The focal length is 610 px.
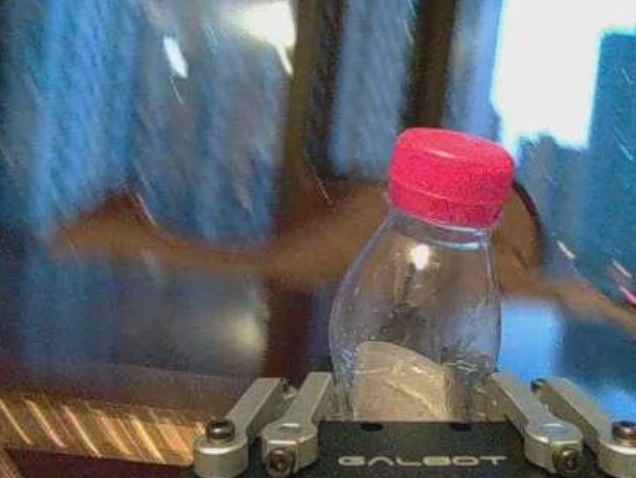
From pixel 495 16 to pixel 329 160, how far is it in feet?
3.158

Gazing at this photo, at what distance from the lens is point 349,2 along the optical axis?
100.21 inches

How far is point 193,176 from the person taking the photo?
273.8 centimetres

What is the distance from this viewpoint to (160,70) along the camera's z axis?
2.682 metres

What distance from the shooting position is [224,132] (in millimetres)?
2711

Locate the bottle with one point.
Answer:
[413,295]

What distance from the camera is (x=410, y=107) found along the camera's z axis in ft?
8.618

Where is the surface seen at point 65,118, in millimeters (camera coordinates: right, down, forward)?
(-1080, -521, 2714)

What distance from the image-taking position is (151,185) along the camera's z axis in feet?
8.997

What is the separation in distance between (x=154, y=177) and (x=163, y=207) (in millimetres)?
135

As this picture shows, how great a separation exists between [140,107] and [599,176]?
6.766 ft

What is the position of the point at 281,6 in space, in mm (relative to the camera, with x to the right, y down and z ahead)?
(-153, -1006, 2636)

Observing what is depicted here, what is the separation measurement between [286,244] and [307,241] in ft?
0.235

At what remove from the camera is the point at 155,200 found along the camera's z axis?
107.59 inches

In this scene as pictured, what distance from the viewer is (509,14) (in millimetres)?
2577
